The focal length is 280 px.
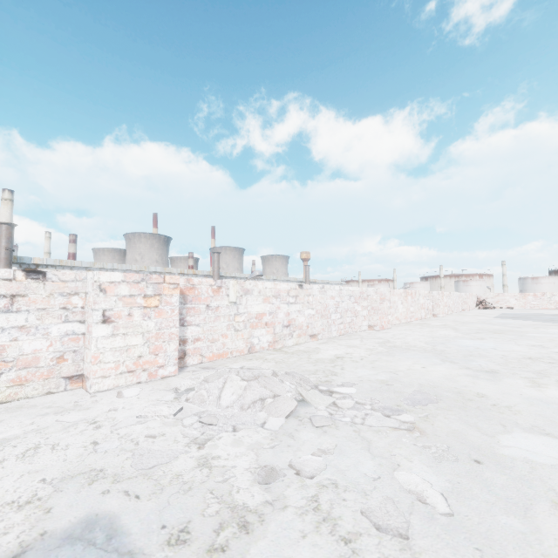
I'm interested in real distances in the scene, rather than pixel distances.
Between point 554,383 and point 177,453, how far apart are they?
8.15 ft

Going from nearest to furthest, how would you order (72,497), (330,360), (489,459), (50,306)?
(72,497), (489,459), (50,306), (330,360)

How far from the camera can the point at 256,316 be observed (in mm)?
3176

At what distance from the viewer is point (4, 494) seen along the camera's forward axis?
88cm

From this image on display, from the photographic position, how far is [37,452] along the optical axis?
3.66 ft

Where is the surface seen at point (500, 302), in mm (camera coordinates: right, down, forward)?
(11524, 1205, 14547)

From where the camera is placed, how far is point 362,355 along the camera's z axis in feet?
9.72

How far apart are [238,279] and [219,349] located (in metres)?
25.4

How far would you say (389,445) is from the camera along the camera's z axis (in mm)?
1151

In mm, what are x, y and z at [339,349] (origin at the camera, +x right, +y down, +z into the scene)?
(723, 838, 3330)

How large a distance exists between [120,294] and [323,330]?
290cm

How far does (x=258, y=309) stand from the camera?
3.20m

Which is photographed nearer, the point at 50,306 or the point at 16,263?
the point at 50,306

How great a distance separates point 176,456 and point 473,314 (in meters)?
11.4

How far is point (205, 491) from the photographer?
0.88 m

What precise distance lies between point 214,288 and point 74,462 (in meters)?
1.84

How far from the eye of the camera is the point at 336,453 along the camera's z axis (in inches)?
42.9

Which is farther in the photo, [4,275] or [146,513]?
[4,275]

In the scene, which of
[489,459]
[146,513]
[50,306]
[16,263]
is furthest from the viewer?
[16,263]

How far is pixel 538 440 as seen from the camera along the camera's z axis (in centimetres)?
118

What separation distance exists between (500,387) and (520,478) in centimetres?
116

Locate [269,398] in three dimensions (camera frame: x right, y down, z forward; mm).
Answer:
(-50, 649, 1510)

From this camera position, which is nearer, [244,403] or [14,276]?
[244,403]
